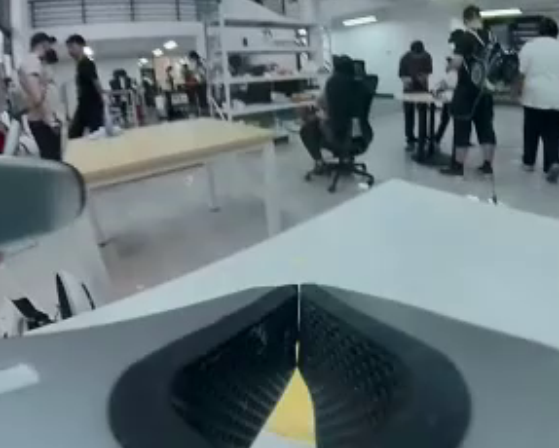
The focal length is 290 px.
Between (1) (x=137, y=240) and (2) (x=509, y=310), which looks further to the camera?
(1) (x=137, y=240)

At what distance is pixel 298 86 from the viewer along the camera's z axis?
3908 mm

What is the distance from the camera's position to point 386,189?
0.63 metres

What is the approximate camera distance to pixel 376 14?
3605mm

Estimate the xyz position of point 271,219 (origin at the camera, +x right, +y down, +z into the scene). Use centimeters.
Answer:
(-4.1, -2.4, 154.3)

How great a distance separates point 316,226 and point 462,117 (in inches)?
92.05

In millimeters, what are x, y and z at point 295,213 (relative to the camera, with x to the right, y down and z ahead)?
(109, -73, 2090)

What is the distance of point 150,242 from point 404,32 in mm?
4447

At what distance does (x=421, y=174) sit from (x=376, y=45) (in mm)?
2740

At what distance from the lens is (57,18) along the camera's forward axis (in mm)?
3688

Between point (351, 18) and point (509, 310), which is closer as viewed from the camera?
point (509, 310)

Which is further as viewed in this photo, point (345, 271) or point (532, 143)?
point (532, 143)

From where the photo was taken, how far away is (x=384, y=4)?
3503mm

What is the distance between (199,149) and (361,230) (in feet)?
2.90

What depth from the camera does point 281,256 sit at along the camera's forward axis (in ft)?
1.59

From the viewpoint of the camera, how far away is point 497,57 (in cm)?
170.9

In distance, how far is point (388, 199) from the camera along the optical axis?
59.7cm
